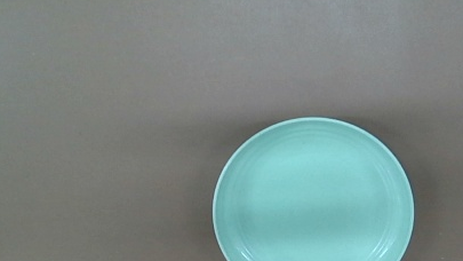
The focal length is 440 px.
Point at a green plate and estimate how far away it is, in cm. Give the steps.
Pixel: (312, 203)
Opposite edges: (214, 211), (413, 211)
Apparent size = 413 - 214 = 199 px
True size ≈ 19.5 cm
Depth = focal length * true size / apparent size = 440 * 19.5 / 199 = 43.1 cm
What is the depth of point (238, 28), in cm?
41.2
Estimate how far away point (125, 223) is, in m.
0.472
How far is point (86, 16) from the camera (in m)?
0.414
